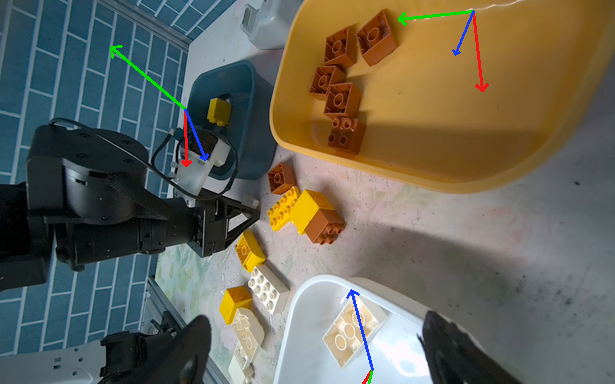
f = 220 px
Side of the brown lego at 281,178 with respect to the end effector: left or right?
left
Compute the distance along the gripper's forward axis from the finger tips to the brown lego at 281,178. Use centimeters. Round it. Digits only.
22
